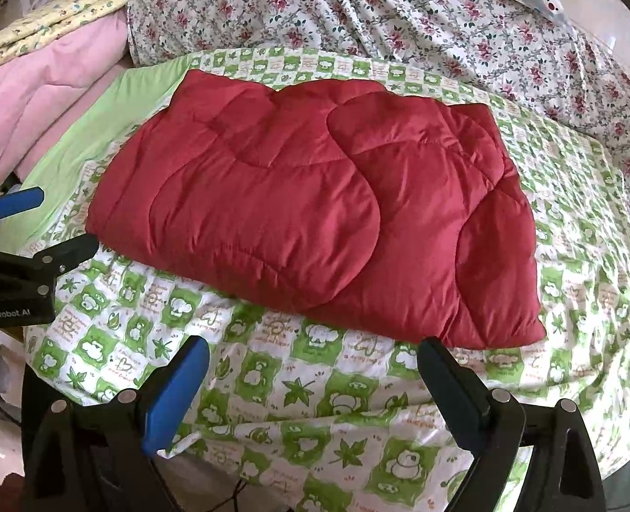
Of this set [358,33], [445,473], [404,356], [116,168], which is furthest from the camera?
[358,33]

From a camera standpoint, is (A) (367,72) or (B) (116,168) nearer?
(B) (116,168)

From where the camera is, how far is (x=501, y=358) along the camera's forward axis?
176mm

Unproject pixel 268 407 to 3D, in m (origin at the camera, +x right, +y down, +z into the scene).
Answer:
(-0.037, 0.123, 0.198)

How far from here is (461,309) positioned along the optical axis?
0.16 meters

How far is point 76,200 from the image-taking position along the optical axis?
350 millimetres

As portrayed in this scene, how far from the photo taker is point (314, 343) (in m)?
0.22

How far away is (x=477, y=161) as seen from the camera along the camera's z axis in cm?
21.6

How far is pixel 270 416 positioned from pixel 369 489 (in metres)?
0.10

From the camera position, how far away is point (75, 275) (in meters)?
0.24

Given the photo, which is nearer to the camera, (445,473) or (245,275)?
(445,473)

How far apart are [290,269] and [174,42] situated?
788 millimetres

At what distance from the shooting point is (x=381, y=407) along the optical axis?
0.569 ft

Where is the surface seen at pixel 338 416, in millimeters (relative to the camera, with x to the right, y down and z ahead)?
(17, 114, 172)

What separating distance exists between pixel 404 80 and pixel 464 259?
488mm

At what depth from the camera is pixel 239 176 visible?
20.9 centimetres

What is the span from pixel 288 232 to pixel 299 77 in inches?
19.34

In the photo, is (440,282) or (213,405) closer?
(440,282)

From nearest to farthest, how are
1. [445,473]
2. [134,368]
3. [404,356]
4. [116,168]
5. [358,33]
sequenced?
[445,473] → [404,356] → [134,368] → [116,168] → [358,33]

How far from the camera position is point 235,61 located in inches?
21.09

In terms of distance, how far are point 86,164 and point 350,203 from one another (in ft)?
1.73

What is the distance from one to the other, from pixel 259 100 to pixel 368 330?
291 mm

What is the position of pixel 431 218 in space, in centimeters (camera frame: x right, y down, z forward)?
(8.3, -2.7, 18.4)
